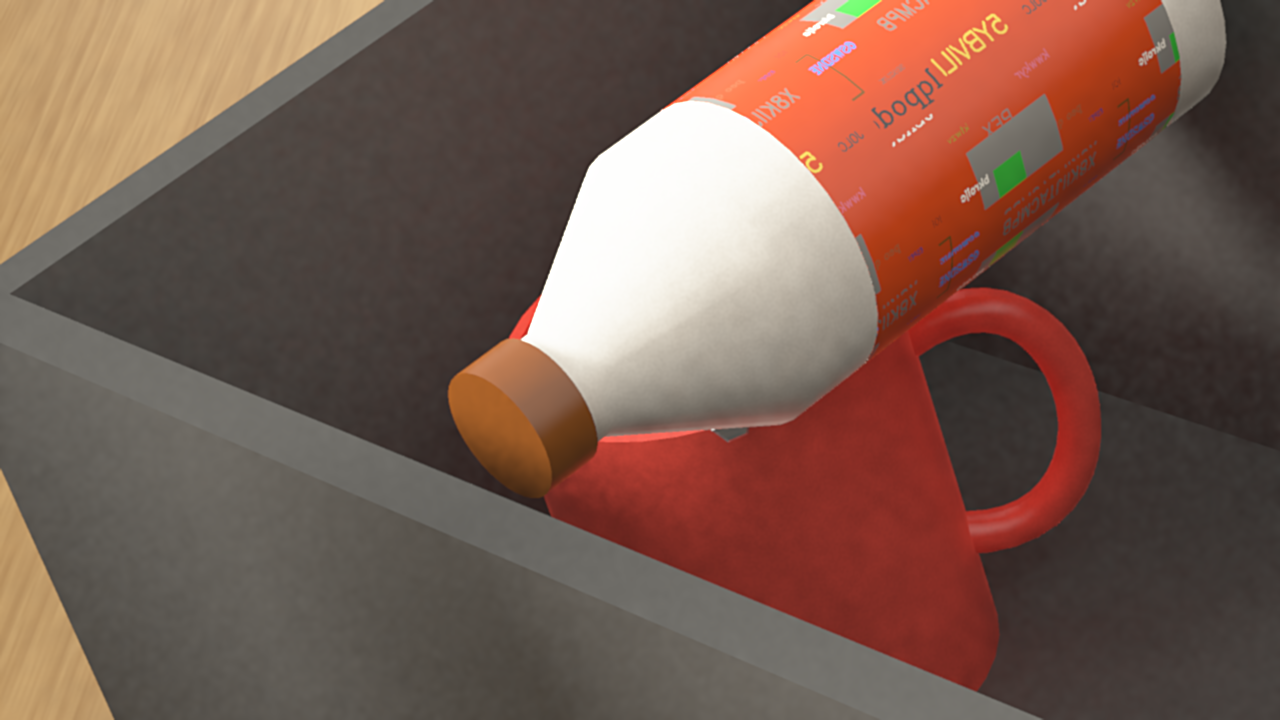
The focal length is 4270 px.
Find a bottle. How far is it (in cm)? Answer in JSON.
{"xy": [820, 211], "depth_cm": 86.2}
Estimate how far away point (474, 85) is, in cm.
98.8
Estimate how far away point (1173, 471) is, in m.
1.030
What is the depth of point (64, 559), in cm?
94.4
